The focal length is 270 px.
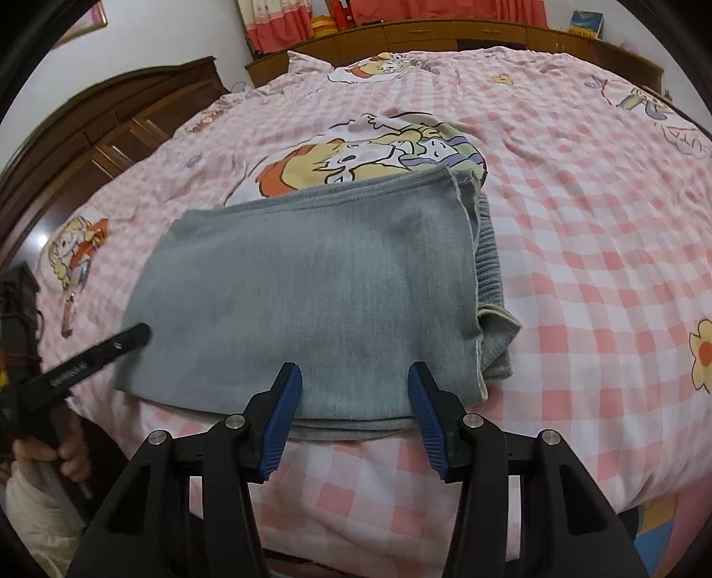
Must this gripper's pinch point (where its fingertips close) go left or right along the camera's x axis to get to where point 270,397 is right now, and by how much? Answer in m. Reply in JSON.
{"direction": "left", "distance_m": 0.032}

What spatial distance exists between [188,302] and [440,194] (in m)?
0.191

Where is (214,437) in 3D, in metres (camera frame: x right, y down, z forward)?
(-0.042, 0.041, 0.066)

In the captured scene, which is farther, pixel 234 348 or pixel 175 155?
pixel 175 155

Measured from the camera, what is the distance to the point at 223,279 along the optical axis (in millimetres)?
180

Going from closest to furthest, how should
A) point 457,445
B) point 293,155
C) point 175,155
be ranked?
point 457,445, point 293,155, point 175,155

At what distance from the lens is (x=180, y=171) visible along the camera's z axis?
0.462 m

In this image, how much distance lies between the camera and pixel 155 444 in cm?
5.7

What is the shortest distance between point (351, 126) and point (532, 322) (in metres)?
0.373

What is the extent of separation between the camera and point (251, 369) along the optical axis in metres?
0.142

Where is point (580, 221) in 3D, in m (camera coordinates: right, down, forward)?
(0.181, -0.063, 0.161)

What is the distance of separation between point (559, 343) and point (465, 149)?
22.8 centimetres

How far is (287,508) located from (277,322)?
4.18 inches

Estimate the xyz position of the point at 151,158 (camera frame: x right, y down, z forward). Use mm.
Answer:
(-651, -444, 598)

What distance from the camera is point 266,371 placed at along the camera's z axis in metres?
0.140

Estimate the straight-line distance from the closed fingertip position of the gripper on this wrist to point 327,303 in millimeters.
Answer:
44

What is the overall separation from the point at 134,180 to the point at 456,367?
879 mm

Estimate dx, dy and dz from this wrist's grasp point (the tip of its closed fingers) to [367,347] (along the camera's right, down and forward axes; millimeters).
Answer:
(4, -12, 6)

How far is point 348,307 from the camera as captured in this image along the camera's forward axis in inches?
5.76

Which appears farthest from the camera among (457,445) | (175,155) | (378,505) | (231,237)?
(175,155)

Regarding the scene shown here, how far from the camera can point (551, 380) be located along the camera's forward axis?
105mm

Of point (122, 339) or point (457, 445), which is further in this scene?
point (122, 339)

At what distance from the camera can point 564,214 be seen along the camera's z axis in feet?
0.556

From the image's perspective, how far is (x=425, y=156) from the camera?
0.252 meters

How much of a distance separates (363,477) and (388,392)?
0.150 feet

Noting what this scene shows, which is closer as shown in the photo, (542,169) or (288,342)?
(288,342)

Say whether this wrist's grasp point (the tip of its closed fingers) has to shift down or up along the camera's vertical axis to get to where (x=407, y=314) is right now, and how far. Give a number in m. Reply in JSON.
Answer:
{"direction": "up", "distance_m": 0.029}
